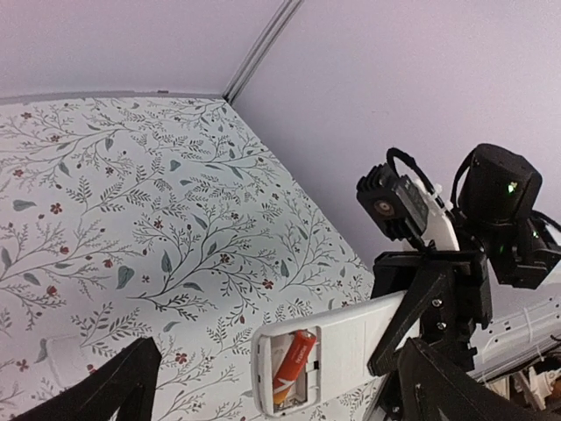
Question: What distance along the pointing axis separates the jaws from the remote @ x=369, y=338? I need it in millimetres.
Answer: Still 52 millimetres.

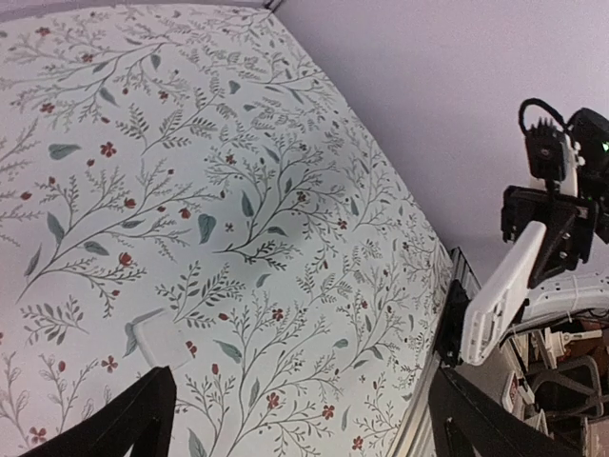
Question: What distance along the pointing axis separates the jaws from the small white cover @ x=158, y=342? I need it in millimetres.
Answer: Still 110 millimetres.

